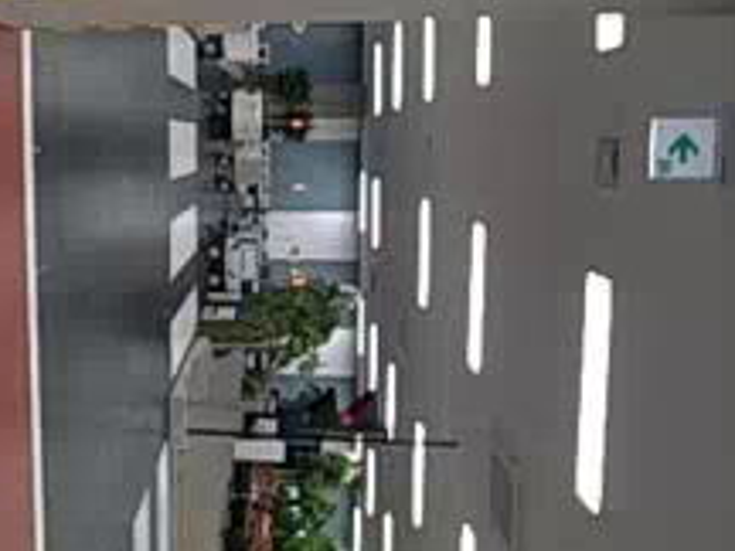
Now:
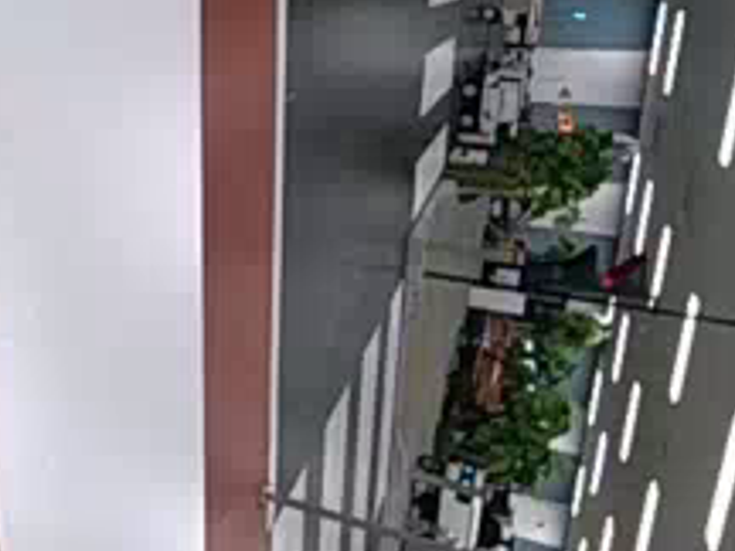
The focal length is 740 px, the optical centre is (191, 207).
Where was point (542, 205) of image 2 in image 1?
[287, 354]
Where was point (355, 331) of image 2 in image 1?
[123, 499]
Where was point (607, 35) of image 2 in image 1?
[324, 199]
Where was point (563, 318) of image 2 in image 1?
[319, 459]
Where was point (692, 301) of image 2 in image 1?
[418, 429]
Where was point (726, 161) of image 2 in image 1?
[424, 302]
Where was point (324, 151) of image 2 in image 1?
[80, 318]
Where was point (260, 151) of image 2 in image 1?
[14, 322]
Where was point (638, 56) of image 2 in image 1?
[350, 216]
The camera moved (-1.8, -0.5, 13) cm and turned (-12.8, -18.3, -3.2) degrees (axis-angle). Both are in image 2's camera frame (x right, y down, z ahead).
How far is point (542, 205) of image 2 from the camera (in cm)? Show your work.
In image 1: (287, 354)
Lens distortion: small
Corrected for the turn = (287, 354) rotated by (12.8, 18.3, 3.2) degrees = (538, 204)
Parallax in x = 538 - 542 = -4 px, too small to triangulate
Estimated depth ≈ 839.8 cm
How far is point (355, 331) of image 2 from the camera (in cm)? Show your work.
In image 1: (123, 499)
Lens distortion: small
Corrected for the turn = (123, 499) rotated by (12.8, 18.3, 3.2) degrees = (349, 326)
Parallax in x = 349 - 355 = -6 px, too small to triangulate
Estimated depth ≈ 498.9 cm
